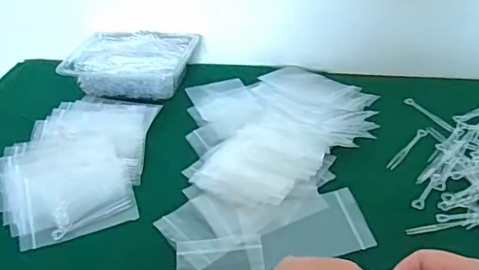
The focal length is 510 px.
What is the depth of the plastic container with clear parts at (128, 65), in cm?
74.8
